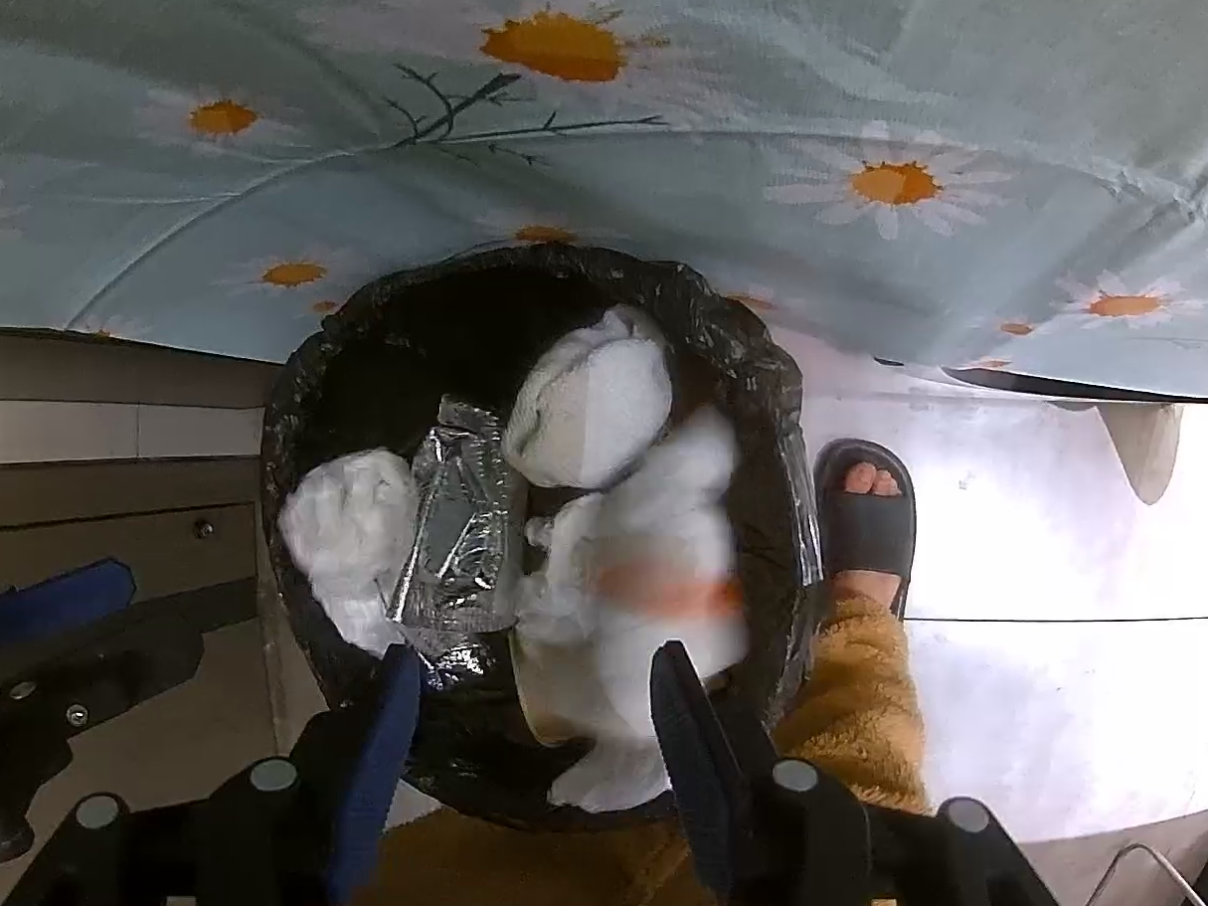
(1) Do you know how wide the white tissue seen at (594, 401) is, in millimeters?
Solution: 51 millimeters.
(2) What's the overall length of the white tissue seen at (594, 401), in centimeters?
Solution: 7.4 centimeters.
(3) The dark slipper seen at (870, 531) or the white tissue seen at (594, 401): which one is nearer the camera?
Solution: The white tissue.
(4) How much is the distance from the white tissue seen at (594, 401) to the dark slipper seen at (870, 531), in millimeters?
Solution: 522 millimeters.
